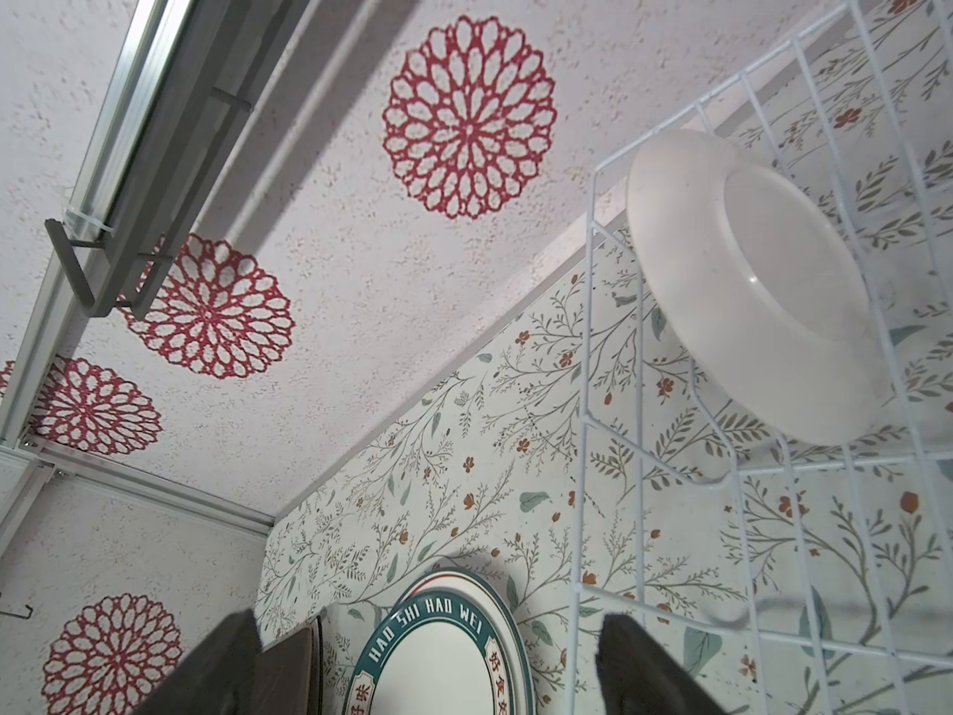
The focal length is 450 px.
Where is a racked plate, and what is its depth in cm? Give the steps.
Position in the image: (763, 289)
Endpoints: (662, 133), (854, 438)
Apparent size = √((854 - 662)² + (438 - 133)²) = 360 px
Actual size ≈ 16.9 cm
Depth = focal length × actual size / apparent size = 450 × 16.9 / 360 = 21.1 cm
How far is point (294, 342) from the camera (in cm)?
60.5
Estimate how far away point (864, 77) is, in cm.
32.8
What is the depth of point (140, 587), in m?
0.710
